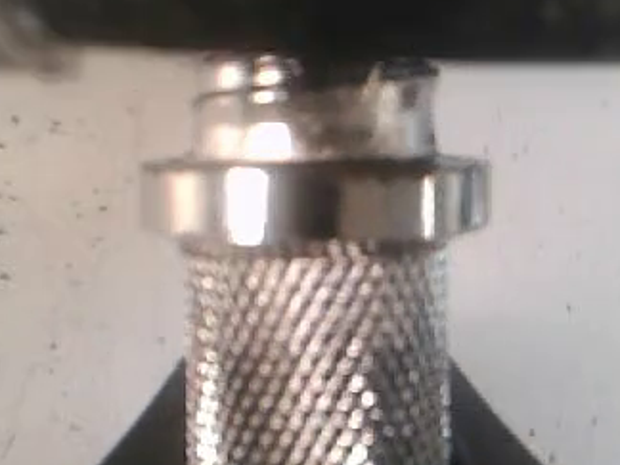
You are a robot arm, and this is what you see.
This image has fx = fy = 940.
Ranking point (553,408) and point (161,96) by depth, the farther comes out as point (553,408).
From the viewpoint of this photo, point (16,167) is 118 millimetres away.
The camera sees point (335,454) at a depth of 81 millimetres.
